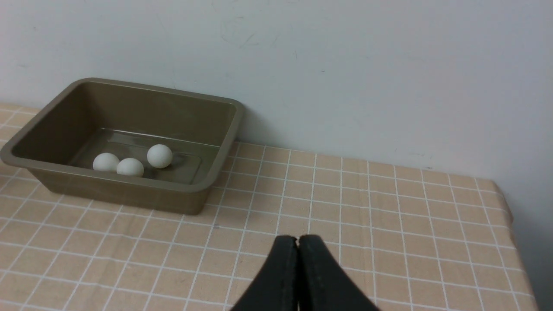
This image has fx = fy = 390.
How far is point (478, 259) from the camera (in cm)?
57.2
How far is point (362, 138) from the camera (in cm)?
68.7
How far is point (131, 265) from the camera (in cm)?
52.6
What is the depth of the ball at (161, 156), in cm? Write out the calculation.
Actual span ~ 4.0 cm
Edges: (147, 156), (172, 156)
Span in pixels = 172 - 147 = 25 px
Depth = focal length * actual span / span in pixels = 390 * 4.0 / 25 = 62.4 cm
